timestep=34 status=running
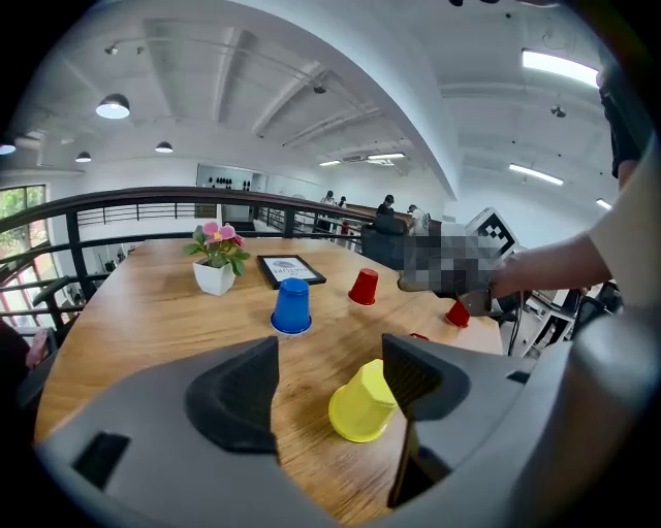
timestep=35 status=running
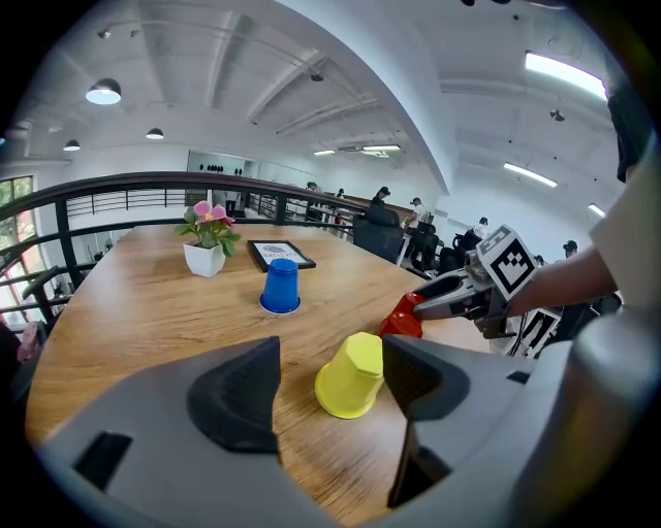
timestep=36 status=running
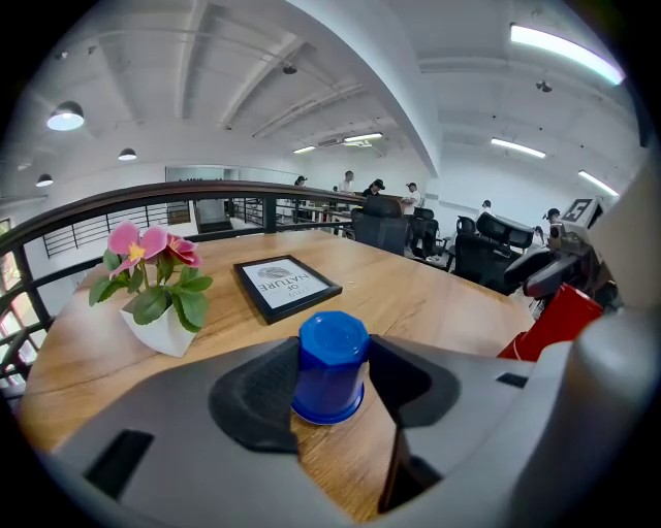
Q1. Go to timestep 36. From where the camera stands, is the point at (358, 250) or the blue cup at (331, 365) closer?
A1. The blue cup at (331, 365) sits closer.

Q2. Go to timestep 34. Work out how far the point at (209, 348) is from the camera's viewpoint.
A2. It's roughly 7 inches from the lens.

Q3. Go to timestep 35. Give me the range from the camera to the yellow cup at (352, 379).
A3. Roughly 4 inches.

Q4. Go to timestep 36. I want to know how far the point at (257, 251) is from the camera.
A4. Estimated at 18 inches.

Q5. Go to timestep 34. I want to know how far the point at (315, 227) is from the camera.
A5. Somewhere near 112 inches.

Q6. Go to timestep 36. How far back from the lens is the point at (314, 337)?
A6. Roughly 4 inches.

